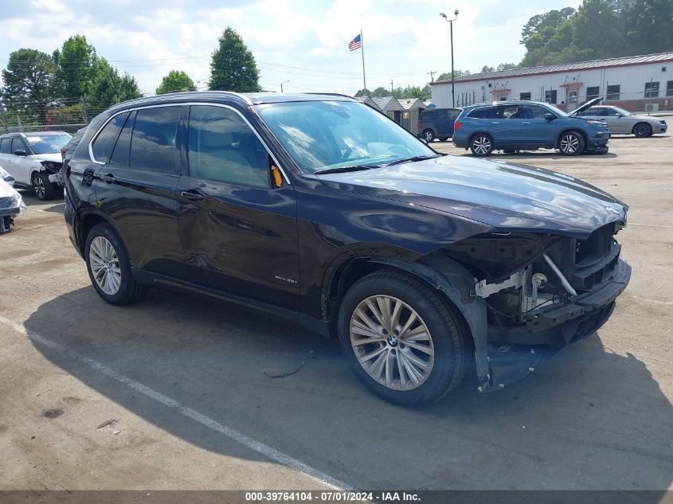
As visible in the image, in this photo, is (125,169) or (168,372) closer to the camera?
(168,372)

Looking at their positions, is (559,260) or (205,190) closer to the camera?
(559,260)

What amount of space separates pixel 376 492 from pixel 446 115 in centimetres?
3146

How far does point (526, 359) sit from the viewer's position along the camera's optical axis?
3562 mm

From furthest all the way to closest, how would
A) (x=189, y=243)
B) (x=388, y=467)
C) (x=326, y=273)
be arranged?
(x=189, y=243)
(x=326, y=273)
(x=388, y=467)

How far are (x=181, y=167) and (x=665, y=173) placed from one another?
11.8 m

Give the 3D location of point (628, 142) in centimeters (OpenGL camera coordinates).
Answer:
(1146, 431, -2355)

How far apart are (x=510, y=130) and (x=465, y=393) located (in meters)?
16.9

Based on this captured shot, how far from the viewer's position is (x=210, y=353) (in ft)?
15.8

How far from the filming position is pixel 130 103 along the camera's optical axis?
5.66m

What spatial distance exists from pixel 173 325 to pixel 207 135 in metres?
1.82

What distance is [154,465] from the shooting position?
11.0ft

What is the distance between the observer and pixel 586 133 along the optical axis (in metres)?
18.4

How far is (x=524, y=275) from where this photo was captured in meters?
3.47

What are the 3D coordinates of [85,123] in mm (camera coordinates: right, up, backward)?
(-12452, 6364, -29797)

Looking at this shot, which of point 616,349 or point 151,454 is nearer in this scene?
point 151,454

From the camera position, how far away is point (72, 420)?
3.88m

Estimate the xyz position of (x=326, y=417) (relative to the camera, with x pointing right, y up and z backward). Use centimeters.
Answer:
(-6, -104, -375)

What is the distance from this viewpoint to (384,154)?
15.7 feet

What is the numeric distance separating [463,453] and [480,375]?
44 centimetres

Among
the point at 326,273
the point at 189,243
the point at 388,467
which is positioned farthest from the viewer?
the point at 189,243

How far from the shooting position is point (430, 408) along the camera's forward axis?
12.4 ft

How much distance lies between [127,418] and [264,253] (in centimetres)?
141
